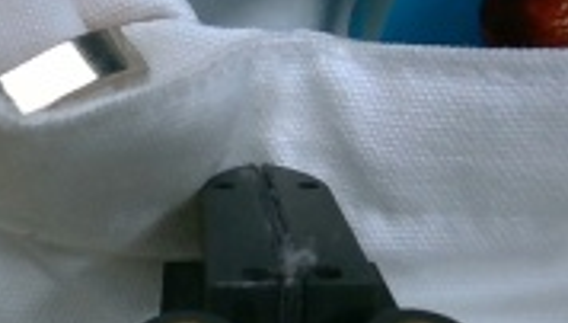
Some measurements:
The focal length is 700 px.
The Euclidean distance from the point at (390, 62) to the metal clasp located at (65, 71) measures 5 centimeters.
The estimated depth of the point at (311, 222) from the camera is 9 centimeters.
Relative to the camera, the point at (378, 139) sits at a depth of 10 centimeters.
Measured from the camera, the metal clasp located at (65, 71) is 10 centimeters away.
